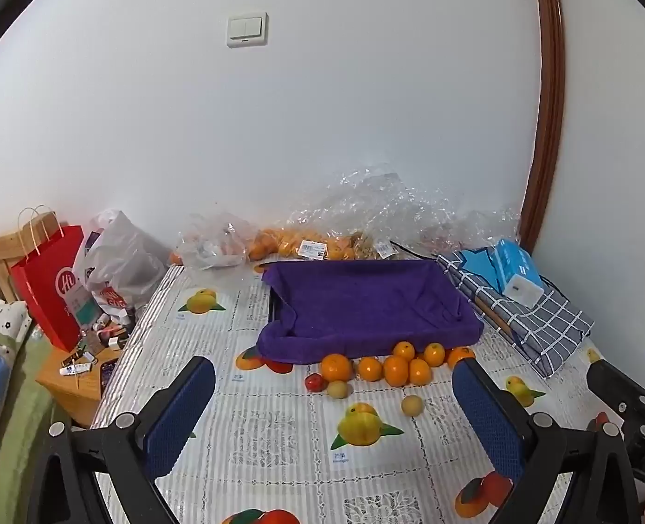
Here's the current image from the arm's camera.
the spot at (462, 452) distance from viewpoint (mm) = 249
the spot at (434, 149) camera range (mm) = 628
farther object (the spot at (249, 482) | the spot at (408, 240)) = spot at (408, 240)
the spot at (504, 195) / the spot at (462, 452) distance (mm) = 709
distance between the spot at (408, 240) and the spot at (419, 319) (mm) = 232
